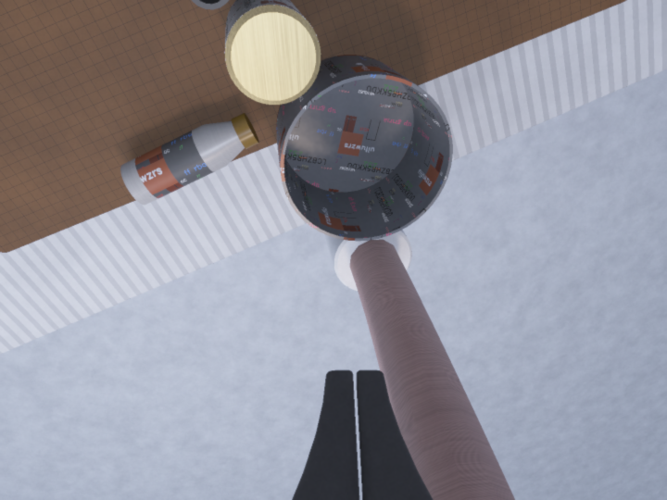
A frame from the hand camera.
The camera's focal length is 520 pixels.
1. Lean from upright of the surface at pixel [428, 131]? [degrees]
Approximately 2 degrees.
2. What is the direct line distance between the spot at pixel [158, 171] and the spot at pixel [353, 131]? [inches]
Approximately 7.5 in.
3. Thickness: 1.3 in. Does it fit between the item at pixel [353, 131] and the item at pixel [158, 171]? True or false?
False.
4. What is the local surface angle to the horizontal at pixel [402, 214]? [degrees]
Approximately 88 degrees.
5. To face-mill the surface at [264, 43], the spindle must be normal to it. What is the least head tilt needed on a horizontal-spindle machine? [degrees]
Approximately 90 degrees.
